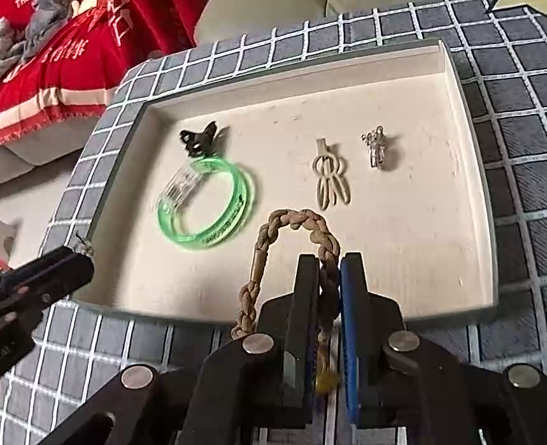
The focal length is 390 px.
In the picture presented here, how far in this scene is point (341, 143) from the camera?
0.929ft

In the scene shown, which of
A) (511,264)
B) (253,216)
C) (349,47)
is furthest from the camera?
(349,47)

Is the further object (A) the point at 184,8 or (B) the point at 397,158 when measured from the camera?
(A) the point at 184,8

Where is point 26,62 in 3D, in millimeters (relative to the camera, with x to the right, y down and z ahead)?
(-928, -531, 1139)

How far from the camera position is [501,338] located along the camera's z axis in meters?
0.178

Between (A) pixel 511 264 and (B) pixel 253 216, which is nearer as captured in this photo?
(A) pixel 511 264

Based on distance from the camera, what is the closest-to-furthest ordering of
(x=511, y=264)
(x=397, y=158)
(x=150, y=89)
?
1. (x=511, y=264)
2. (x=397, y=158)
3. (x=150, y=89)

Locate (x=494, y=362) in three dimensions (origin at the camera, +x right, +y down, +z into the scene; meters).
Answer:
(0.112, 0.078, 0.174)

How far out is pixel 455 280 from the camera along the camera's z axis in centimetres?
20.4

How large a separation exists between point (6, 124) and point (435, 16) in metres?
1.376

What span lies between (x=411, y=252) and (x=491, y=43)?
0.213 meters

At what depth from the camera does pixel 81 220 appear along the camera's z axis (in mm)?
366

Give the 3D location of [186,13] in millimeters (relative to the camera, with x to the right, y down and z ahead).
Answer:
(-209, -460, 781)

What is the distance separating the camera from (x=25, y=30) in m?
1.367

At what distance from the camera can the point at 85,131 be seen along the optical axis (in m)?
1.168

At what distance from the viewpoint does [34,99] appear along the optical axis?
103.3 cm

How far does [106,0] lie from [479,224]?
1.122 m

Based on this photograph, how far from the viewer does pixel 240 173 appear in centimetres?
30.6

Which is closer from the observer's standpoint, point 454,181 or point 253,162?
point 454,181

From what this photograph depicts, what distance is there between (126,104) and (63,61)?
0.761 meters

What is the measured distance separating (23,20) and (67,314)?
1.692 meters

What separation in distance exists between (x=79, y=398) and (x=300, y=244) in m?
0.219

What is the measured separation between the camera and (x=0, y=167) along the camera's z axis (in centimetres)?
136.3
